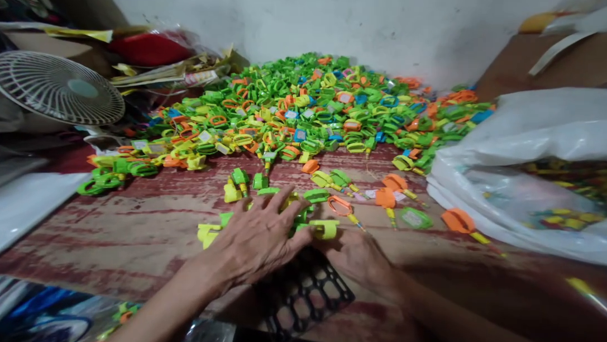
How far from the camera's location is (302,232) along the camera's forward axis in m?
0.198

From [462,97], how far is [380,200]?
981 mm

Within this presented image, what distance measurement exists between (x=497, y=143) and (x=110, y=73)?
1.304 meters

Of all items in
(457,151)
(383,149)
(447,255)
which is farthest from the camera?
(383,149)

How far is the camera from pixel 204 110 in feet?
2.342

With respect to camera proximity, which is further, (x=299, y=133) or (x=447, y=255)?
(x=299, y=133)

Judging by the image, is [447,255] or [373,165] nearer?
[447,255]

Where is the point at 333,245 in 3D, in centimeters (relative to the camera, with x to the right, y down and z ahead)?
(4.4, 14.5, 25.8)

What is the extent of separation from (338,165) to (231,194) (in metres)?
0.306

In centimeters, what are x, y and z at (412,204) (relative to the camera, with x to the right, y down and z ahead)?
(23.9, 9.7, 38.8)

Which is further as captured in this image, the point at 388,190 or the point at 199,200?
the point at 199,200

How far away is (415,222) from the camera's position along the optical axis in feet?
1.095

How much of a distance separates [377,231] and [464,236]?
16.0 centimetres

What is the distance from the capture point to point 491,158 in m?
0.355

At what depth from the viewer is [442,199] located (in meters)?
0.378

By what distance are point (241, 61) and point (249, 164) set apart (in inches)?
34.87

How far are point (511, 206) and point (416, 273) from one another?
1.008 ft

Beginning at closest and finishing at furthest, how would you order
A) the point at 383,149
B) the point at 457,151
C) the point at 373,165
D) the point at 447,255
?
the point at 447,255, the point at 457,151, the point at 373,165, the point at 383,149

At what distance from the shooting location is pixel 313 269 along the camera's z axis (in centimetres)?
27.8

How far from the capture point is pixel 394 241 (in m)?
0.320

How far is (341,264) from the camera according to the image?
0.231 metres

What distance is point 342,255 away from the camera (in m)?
0.241

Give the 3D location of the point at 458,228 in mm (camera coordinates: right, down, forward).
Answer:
(295, 145, 337)
